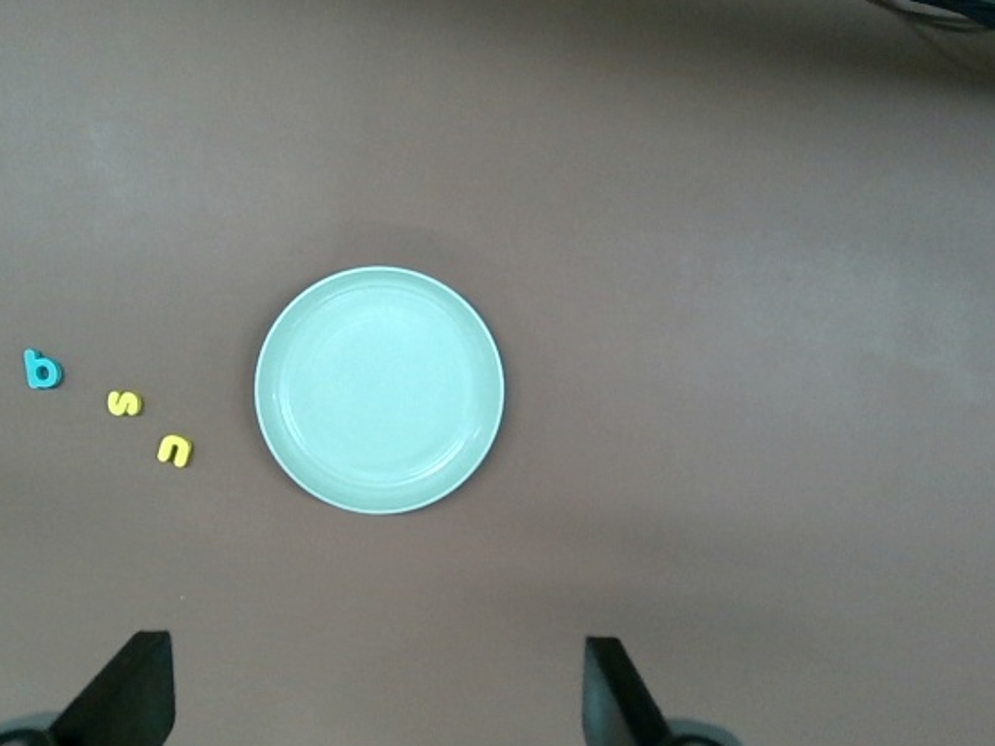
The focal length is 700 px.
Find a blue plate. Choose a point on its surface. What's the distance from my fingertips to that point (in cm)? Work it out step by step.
Where the fingertips would meet: at (384, 651), depth ≈ 16.4 cm
Blue plate: at (380, 385), depth ≈ 57.8 cm
Forward = object depth - fingertip depth = 57.8 - 16.4 = 41.4 cm
Right of the fingertips ≈ -3.1 cm
Down from the fingertips ≈ -6.9 cm
Total distance = √(forward² + right² + down²) = √(41.4² + (-3.1)² + (-6.9)²) = 42.1 cm
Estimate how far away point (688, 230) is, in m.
0.576
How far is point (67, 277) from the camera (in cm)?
56.3
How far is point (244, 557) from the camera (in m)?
0.596
